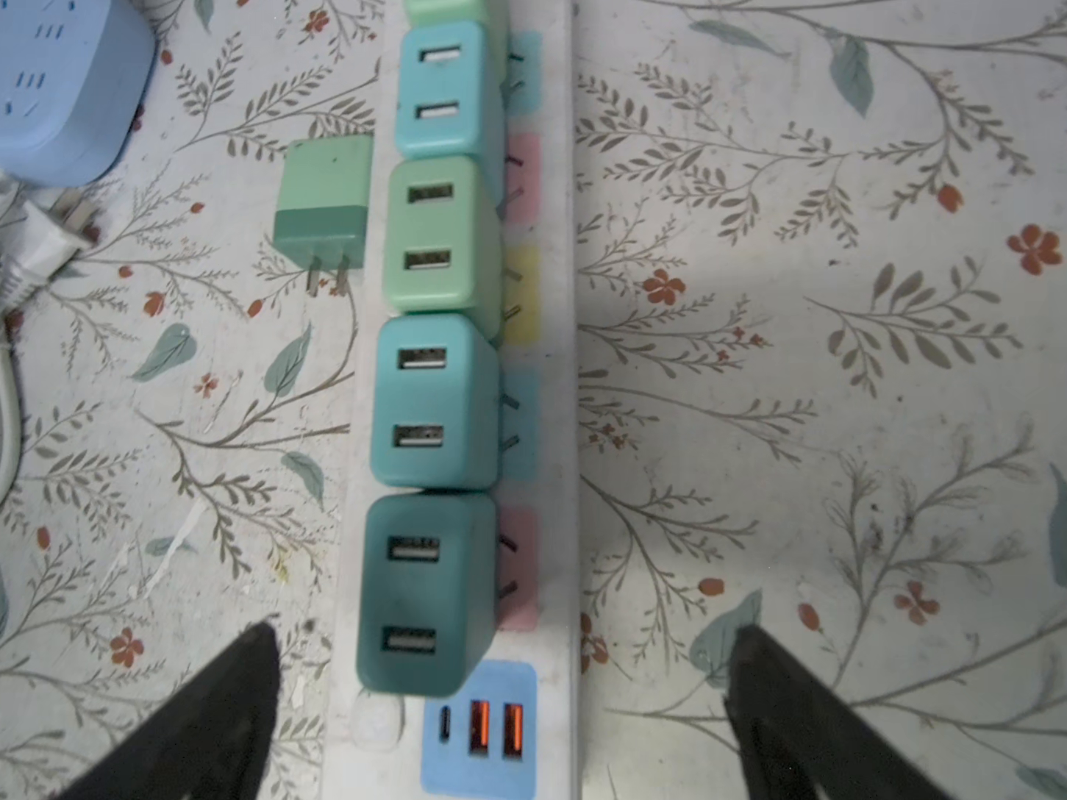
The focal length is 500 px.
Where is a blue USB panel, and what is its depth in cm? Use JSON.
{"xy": [477, 779], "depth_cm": 13.9}
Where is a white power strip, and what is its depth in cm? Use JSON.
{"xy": [558, 397], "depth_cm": 15.3}
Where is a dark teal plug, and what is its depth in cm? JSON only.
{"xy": [429, 588], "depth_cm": 10.9}
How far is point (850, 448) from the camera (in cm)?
17.2
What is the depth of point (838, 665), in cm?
15.9
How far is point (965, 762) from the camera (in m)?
0.149
